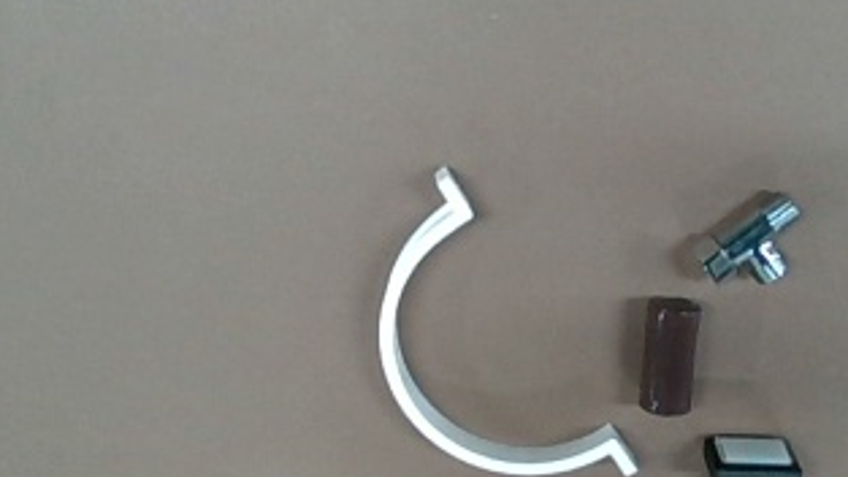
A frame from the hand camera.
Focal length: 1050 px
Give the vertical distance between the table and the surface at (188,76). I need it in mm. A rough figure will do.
Its height is 0 mm.
